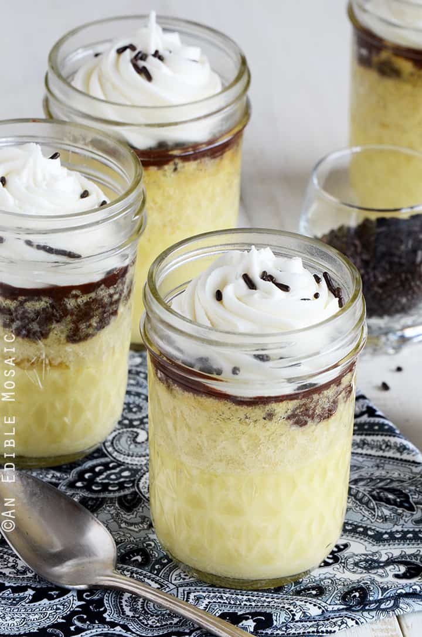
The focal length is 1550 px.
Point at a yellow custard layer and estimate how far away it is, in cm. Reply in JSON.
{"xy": [247, 480], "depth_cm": 47.1}
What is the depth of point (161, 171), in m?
0.577
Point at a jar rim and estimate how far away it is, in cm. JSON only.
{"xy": [244, 336], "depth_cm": 45.0}
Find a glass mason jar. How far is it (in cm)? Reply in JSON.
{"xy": [250, 423], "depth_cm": 46.1}
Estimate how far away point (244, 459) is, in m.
0.467
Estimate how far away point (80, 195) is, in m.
0.528
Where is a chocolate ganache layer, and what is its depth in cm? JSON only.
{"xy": [300, 397], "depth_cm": 46.2}
